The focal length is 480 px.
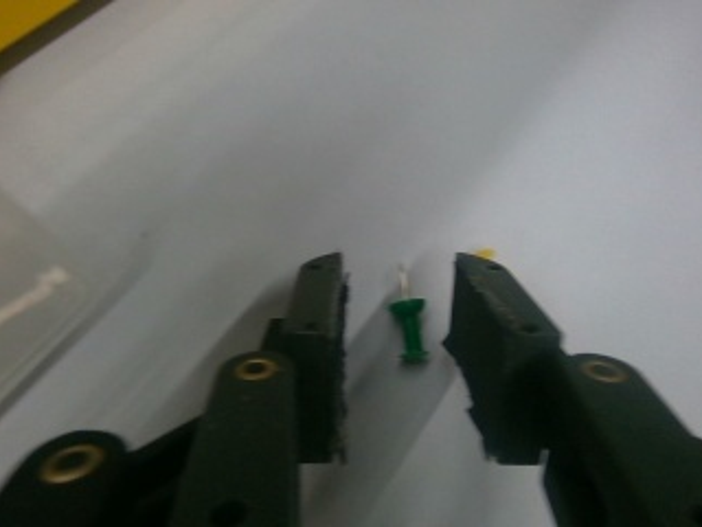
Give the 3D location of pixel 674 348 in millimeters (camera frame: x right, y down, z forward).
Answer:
(81, 21, 118)

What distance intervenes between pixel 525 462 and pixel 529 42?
0.438 feet

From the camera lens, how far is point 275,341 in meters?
0.079

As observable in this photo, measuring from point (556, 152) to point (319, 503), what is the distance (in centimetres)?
11.3

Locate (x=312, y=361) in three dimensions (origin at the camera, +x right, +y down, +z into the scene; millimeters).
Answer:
(-6, 15, 73)

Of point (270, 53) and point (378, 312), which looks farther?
point (270, 53)

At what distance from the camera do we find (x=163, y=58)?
14.3 cm

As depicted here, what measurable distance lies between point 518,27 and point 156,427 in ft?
0.522

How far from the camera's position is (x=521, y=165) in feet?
0.445

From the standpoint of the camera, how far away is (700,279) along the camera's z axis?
0.411 feet

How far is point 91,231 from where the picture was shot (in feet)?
0.396

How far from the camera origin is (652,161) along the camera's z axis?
0.456 ft

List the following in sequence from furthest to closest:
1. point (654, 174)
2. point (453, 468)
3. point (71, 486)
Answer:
1. point (654, 174)
2. point (453, 468)
3. point (71, 486)

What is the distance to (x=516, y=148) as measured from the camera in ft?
0.453

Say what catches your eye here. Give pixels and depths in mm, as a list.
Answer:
- green pin (409, 326): 112 mm

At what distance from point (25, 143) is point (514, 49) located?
0.484 ft

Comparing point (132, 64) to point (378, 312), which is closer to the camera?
point (378, 312)

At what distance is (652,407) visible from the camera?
60 mm
